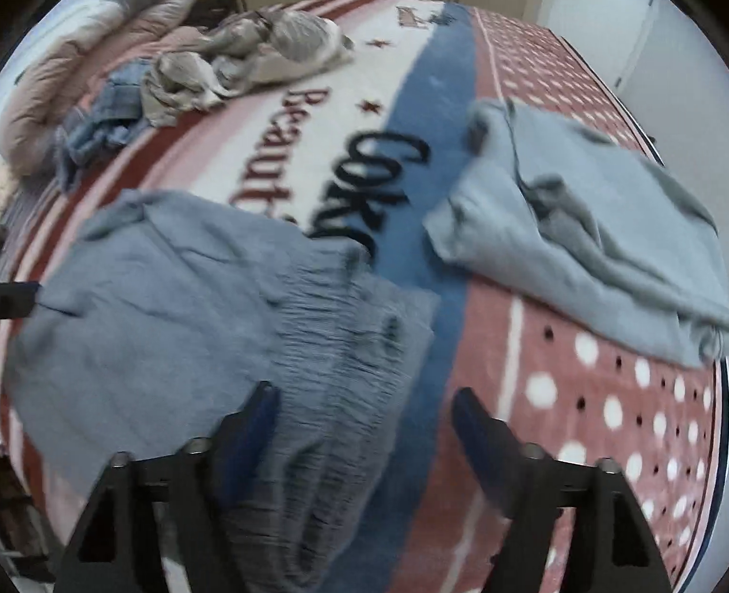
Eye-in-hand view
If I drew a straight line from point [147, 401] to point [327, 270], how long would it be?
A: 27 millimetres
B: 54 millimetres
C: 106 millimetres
C: 106 millimetres
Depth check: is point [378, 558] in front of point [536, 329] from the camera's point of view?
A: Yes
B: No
A: Yes
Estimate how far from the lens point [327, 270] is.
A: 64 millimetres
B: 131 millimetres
B: 131 millimetres
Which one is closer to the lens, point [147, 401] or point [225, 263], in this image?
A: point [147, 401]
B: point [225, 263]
A: point [147, 401]
